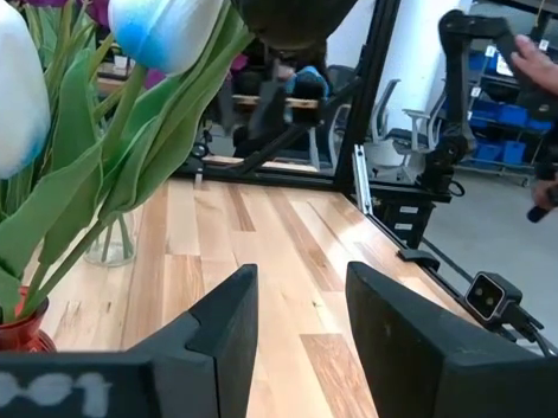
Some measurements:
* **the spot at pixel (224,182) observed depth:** 77.2 centimetres
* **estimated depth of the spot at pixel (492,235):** 344.9 centimetres
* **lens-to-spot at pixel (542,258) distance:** 316.4 centimetres
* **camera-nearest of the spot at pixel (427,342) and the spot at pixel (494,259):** The spot at pixel (427,342)
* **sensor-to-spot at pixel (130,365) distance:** 3.5 centimetres
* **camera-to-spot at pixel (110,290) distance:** 39.0 centimetres
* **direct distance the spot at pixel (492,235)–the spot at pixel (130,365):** 392.4 centimetres
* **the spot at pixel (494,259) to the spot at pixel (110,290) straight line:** 316.0 centimetres
